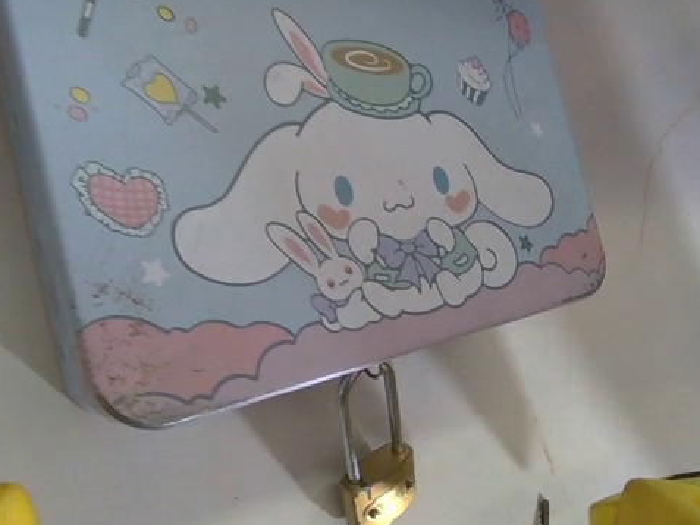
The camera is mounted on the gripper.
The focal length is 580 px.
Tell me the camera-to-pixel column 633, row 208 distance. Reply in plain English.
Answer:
35.7 cm or so.
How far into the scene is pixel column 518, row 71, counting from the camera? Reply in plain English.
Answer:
The camera is 20.2 cm from pixel column 518, row 71.
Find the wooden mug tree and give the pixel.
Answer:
I don't see a wooden mug tree.
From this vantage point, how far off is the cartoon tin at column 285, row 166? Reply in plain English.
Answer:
Roughly 14.6 cm from the viewpoint.
